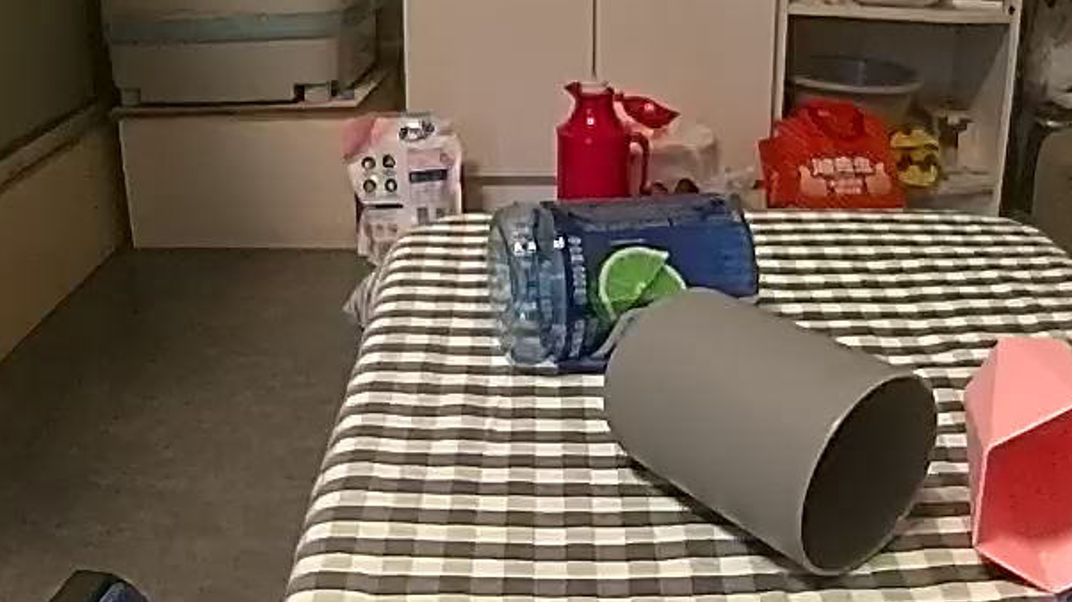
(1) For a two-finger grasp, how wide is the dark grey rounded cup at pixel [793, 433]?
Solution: about 2.6 inches
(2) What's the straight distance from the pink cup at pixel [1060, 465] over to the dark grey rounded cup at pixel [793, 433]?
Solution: about 4.0 inches
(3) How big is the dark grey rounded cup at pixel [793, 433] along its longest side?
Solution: about 4.6 inches
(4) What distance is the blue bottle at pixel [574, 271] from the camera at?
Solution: about 18.0 inches
